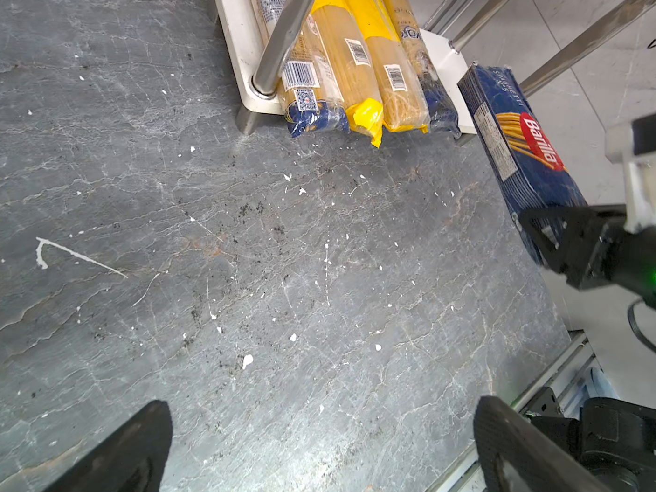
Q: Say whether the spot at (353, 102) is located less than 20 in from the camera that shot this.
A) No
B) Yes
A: B
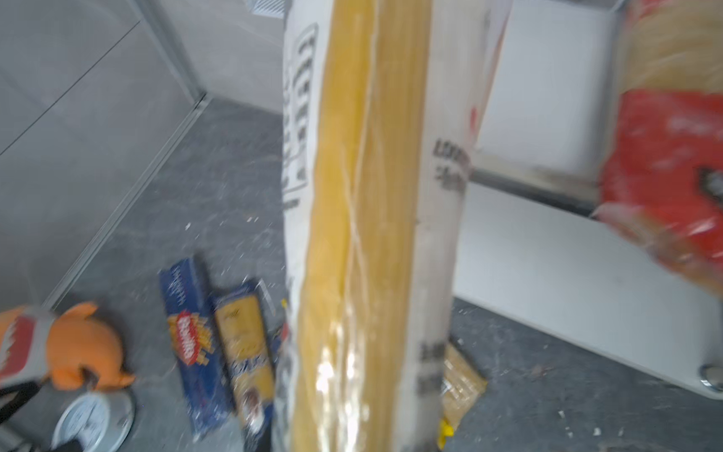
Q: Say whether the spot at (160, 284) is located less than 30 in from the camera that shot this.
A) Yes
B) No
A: A
